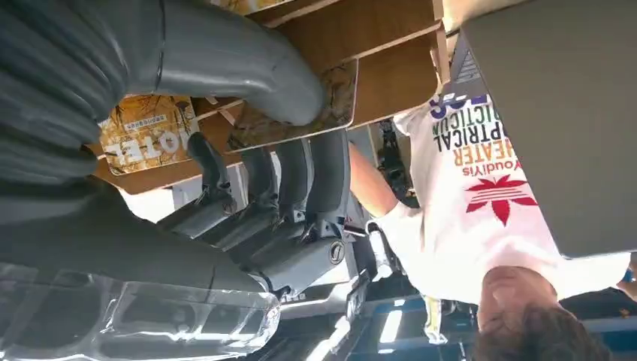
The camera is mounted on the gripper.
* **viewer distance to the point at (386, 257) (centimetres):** 216.1
